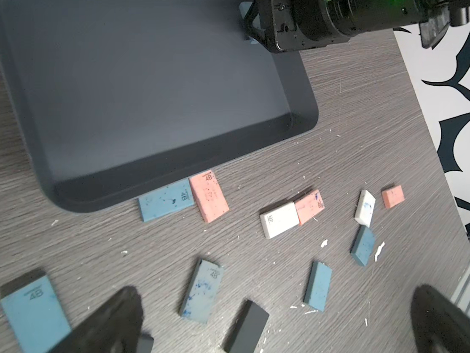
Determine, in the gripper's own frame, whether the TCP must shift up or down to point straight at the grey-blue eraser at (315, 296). down
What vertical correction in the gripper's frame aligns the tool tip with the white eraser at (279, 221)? down 5in
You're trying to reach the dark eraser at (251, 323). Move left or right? left
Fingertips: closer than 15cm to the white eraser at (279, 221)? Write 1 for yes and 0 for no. 0
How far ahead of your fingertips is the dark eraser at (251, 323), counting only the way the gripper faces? ~4in
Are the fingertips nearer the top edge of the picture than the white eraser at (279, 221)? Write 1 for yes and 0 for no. 0
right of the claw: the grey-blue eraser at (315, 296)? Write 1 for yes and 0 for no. 1
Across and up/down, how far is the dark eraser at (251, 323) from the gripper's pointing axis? left 1in / down 7in
